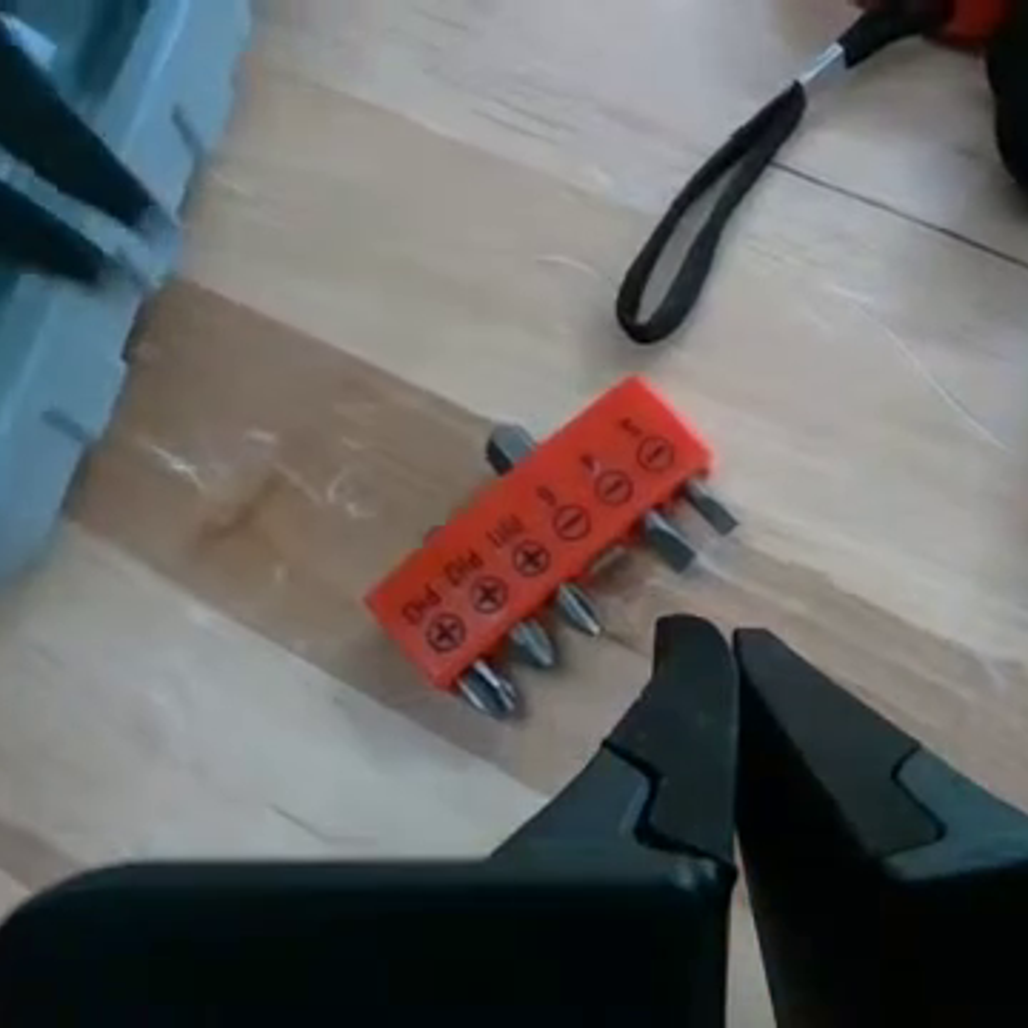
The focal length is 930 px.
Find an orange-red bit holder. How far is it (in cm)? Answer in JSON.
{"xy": [552, 515], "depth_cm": 13.2}
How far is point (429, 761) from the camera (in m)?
0.13
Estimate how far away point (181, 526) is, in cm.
14.8
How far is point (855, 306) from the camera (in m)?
0.15
